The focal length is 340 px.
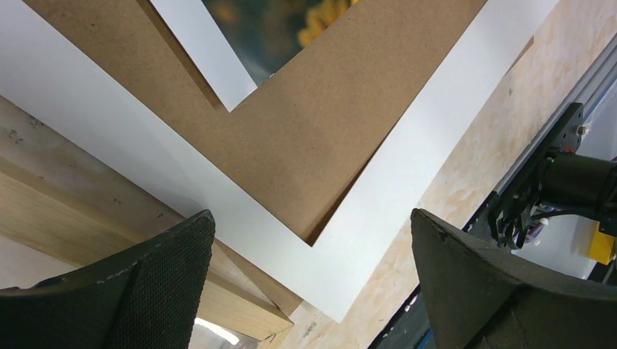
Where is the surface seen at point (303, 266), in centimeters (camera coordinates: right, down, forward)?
(-0.3, 5.4, 20.0)

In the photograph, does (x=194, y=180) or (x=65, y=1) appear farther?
(x=194, y=180)

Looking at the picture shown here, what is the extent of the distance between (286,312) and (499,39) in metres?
0.253

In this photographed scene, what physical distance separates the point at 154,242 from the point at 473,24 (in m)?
0.243

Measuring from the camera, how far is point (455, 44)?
0.751 ft

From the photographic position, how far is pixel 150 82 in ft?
0.406

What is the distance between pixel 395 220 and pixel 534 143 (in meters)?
0.230

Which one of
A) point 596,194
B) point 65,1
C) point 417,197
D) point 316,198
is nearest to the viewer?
point 65,1

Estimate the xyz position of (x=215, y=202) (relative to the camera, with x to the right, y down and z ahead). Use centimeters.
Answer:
(-4.2, 1.3, 15.4)

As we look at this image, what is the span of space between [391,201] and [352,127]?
7.0 centimetres

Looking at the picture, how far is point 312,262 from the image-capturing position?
0.203 meters

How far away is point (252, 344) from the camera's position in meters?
0.180

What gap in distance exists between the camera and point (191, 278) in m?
0.121

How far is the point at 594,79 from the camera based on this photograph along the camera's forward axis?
1.397 feet

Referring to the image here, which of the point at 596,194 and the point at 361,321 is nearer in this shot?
the point at 361,321

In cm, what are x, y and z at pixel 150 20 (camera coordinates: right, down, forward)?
(-5.5, -5.3, 11.8)

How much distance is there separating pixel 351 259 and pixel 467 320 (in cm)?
13.4

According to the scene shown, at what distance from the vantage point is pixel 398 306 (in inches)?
11.29

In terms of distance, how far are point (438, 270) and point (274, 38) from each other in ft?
0.367

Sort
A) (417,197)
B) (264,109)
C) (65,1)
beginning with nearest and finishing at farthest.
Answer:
(65,1) < (264,109) < (417,197)

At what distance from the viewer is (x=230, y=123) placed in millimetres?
147

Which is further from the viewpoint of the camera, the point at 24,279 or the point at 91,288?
the point at 24,279

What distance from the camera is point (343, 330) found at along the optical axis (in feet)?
0.810
